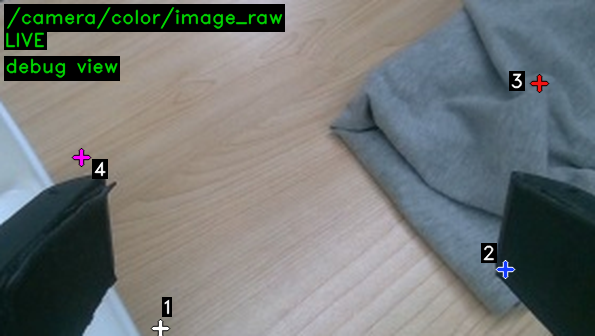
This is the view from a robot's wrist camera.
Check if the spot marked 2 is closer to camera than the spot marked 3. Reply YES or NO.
YES

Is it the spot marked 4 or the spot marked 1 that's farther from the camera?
the spot marked 4

